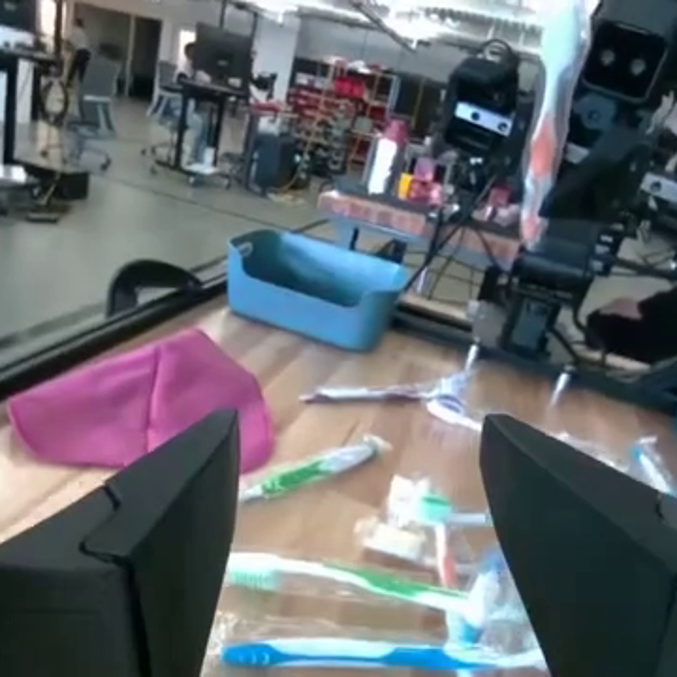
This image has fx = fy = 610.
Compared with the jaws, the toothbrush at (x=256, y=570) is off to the left.
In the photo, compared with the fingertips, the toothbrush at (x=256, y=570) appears lower.
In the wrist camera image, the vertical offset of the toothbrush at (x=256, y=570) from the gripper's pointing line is 170 mm down.
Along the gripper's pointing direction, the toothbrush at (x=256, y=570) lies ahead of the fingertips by 169 mm.
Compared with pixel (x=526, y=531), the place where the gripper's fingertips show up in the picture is higher.
